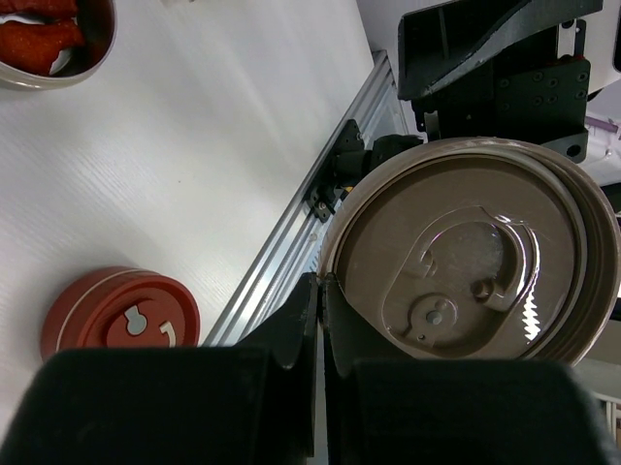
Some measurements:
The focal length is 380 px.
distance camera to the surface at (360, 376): 3.3 centimeters
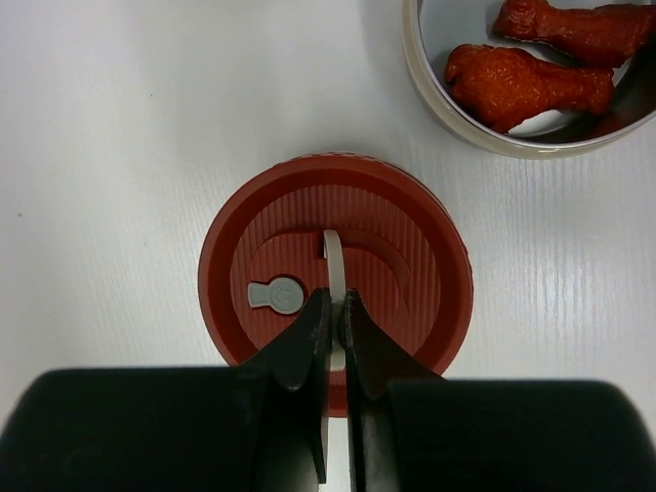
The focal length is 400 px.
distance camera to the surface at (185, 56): 21.2 centimeters
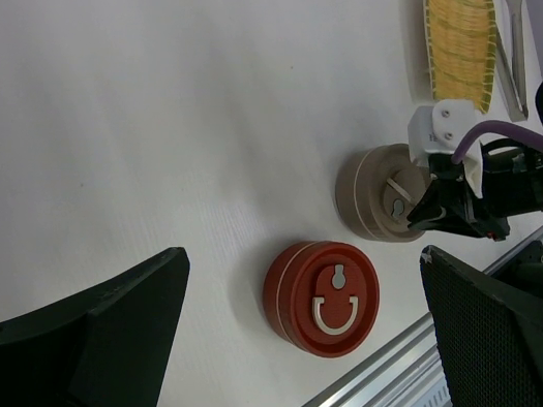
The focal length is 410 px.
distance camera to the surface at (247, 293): 42.2 centimeters
